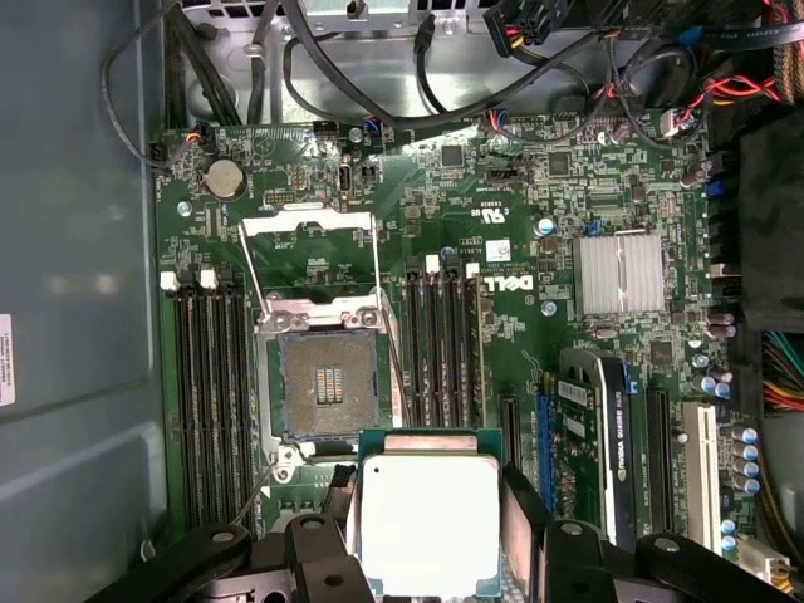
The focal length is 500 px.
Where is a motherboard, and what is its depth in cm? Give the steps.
Location: (459, 317)
Opposite edges: (161, 342), (728, 335)
Size in the image = √((728 − 161)² + (342 − 335)²) = 567 px
Actual size ≈ 30.5 cm
Depth = focal length × actual size / size in the image = 500 × 30.5 / 567 = 26.9 cm
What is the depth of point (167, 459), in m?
0.267
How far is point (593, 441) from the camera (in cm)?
20.5
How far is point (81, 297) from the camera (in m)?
0.205
